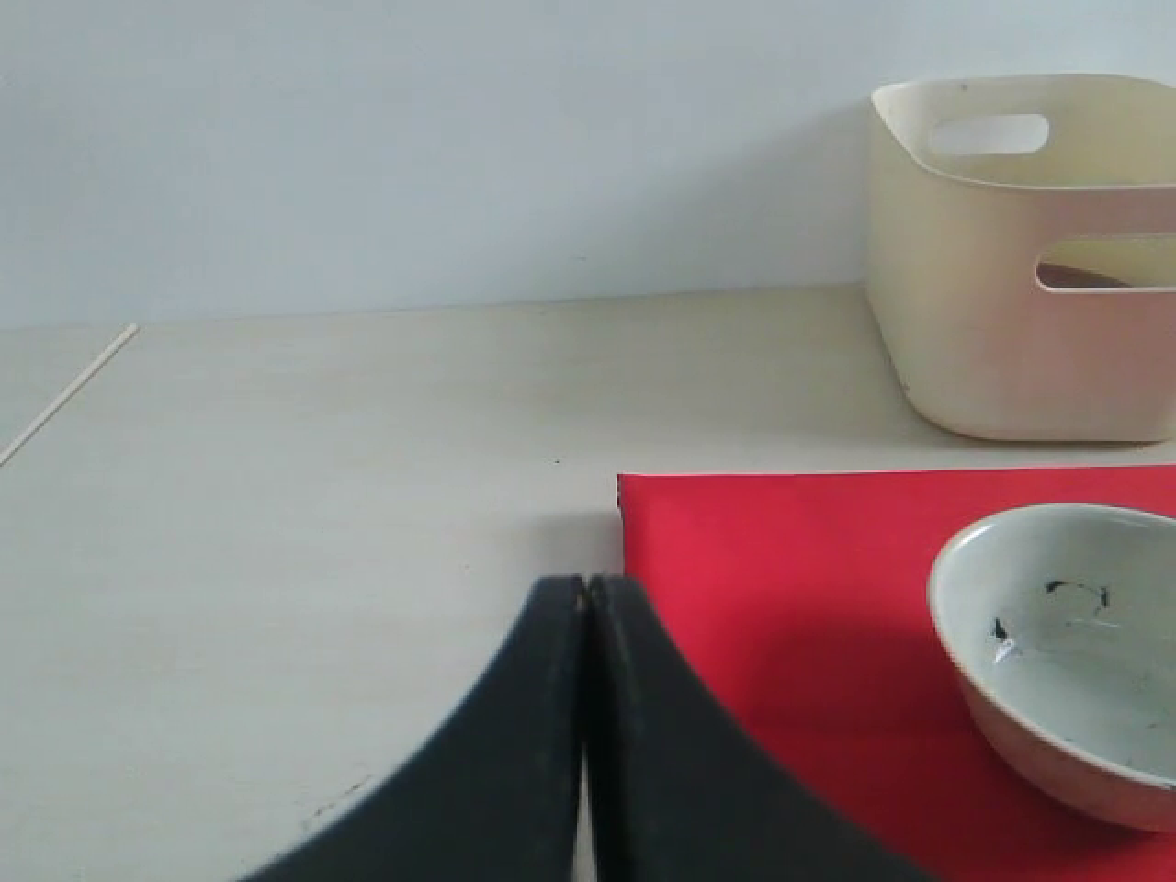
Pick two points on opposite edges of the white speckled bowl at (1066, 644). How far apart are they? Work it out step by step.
Actual span ≈ 9.8 cm
Edges: (1051, 504), (1051, 796)
Apparent span = 796 - 504 = 292 px
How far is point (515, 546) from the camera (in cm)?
43.6
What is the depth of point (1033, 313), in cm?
43.2
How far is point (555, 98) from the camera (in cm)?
60.6
